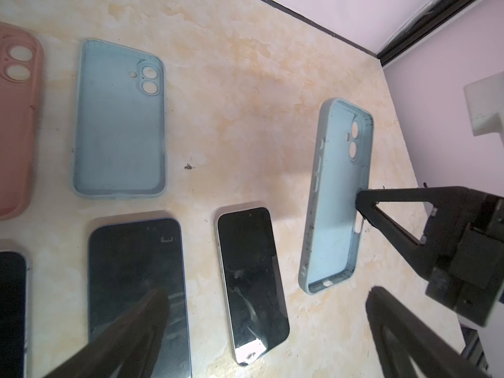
(1) Figure out the distance from the fingertips to the empty light blue case at (x=117, y=124). Round it.
Solution: I estimate 8 inches.
(2) What is the fingertip distance to the light blue phone case at (x=333, y=196)? Round it.
Solution: 5 inches.
